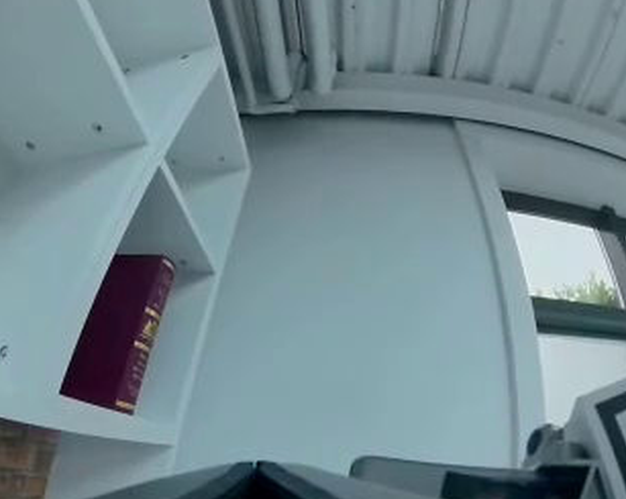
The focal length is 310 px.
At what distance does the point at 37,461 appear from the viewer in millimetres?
346

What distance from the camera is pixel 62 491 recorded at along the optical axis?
311 mm

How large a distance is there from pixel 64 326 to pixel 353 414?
2.244 feet

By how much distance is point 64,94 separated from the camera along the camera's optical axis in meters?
0.266

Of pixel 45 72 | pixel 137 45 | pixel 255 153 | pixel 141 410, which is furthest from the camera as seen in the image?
pixel 255 153

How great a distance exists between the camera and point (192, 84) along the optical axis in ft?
1.434

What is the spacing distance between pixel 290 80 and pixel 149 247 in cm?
96.8

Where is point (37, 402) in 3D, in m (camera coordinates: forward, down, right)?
(0.161, 0.112, -0.214)

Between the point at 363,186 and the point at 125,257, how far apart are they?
0.934 metres

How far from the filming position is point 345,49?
140.2cm

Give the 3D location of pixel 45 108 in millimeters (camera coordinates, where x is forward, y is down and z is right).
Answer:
(276, -184, -298)

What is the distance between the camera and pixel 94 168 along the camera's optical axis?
31.5cm

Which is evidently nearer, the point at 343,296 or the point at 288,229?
the point at 343,296

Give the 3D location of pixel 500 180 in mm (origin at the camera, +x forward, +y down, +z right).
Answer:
(1526, -377, 956)

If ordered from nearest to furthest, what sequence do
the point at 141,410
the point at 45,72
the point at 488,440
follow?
the point at 45,72 → the point at 141,410 → the point at 488,440

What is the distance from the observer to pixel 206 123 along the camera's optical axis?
63.2cm

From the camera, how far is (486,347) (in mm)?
798

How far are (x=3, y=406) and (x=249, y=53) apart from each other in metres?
1.310

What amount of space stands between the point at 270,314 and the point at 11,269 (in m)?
0.691

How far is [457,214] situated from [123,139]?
1.061m

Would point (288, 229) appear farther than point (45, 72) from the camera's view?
Yes

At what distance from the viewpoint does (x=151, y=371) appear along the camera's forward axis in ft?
1.432

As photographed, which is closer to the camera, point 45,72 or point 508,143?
point 45,72
